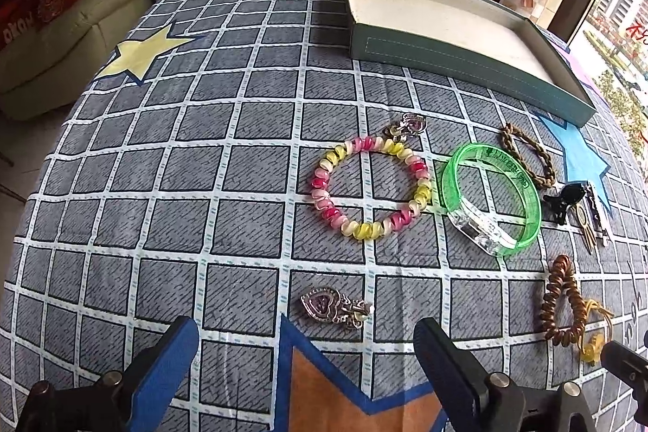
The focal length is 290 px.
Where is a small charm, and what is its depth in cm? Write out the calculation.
Pixel: (325, 304)
Opposite edges: (301, 295), (364, 320)
Size in pixels = √((364 - 301)² + (320 - 295)²) = 68 px
Physical size ≈ 3.2 cm
Depth = focal length × physical size / size in pixels = 290 × 3.2 / 68 = 13.6 cm
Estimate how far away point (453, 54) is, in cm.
17.3
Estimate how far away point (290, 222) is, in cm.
15.1
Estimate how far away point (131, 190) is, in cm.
15.9
